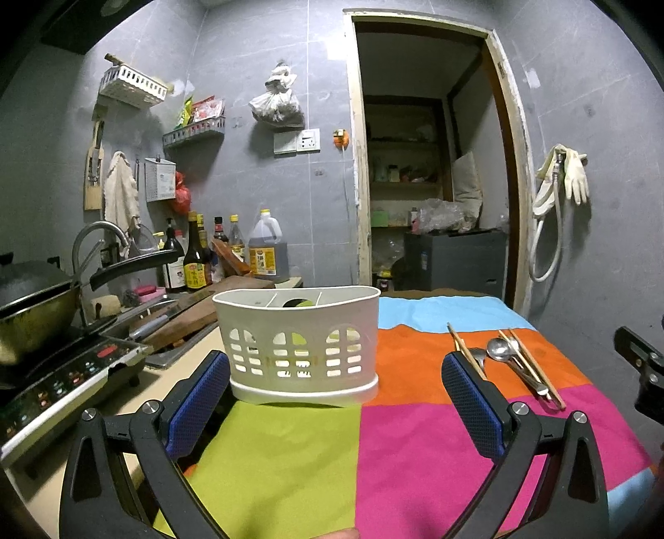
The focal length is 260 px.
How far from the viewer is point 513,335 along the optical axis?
36.1 centimetres

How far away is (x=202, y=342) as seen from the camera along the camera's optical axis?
408 mm

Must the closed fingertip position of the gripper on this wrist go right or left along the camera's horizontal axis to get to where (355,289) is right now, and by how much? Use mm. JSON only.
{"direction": "right", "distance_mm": 26}

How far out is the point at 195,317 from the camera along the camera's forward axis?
474 mm

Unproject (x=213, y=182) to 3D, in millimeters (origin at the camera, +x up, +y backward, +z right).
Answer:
(383, -870, -470)

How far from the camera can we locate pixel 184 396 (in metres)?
0.074

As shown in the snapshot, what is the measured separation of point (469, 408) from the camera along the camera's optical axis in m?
0.077

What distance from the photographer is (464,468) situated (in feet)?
0.499

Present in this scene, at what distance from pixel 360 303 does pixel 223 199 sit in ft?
2.783

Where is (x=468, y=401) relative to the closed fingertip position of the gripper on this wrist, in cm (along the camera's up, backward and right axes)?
(-1.1, 5.2, 5.1)

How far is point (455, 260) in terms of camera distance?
1.215 meters

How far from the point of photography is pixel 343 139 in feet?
2.587

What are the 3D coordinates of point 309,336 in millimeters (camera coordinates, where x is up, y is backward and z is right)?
(-55, -243, -23)

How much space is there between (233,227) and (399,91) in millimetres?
1929

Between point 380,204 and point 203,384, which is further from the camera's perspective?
point 380,204

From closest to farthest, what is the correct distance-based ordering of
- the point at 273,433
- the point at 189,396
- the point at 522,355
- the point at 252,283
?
the point at 189,396 < the point at 273,433 < the point at 522,355 < the point at 252,283

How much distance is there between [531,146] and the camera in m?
0.720

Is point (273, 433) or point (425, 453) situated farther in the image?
point (273, 433)

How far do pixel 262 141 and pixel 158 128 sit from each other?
449 mm

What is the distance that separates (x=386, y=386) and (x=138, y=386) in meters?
0.342

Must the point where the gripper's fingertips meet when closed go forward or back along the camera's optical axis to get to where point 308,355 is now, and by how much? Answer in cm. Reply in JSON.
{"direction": "forward", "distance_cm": 11.9}

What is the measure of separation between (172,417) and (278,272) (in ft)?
2.574

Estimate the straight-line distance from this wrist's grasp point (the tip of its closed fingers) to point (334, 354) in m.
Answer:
0.128

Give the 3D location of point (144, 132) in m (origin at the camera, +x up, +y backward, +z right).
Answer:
(0.543, -0.621, -0.694)

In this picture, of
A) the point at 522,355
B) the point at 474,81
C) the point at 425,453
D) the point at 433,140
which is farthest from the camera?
the point at 433,140

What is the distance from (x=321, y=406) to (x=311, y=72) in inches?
42.08

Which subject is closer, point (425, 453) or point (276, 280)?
point (425, 453)
